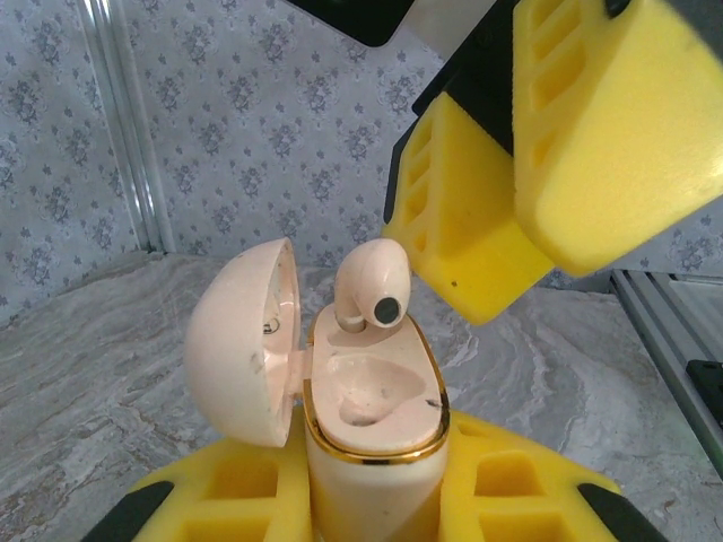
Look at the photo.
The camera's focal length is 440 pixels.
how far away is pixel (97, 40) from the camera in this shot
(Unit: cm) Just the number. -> 61.2
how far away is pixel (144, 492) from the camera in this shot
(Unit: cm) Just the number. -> 6.0
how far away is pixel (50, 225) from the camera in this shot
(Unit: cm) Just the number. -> 57.8
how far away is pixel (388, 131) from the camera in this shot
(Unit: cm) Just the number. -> 59.9
